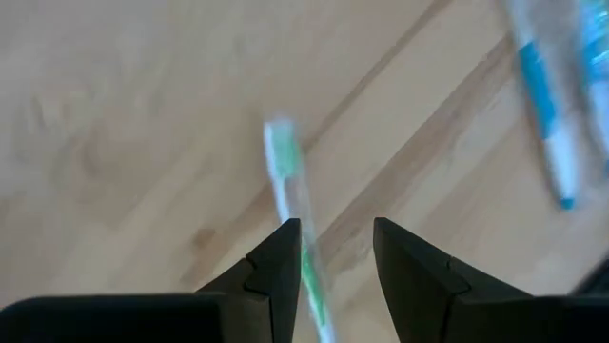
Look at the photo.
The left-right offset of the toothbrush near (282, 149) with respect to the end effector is 2.5 cm left.
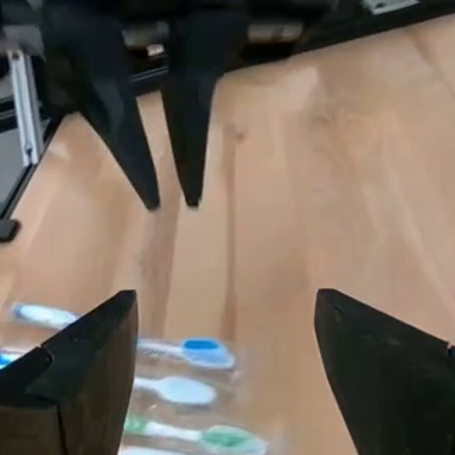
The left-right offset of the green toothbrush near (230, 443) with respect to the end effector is 1.4 cm right.
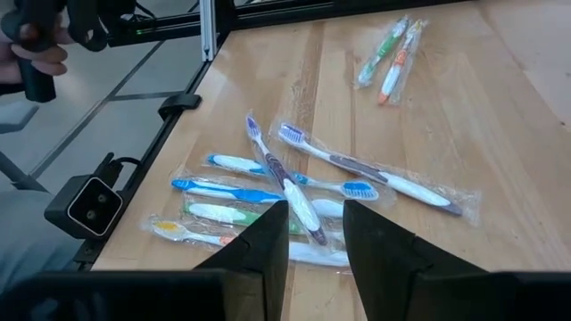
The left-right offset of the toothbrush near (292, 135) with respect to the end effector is 0.5 cm left.
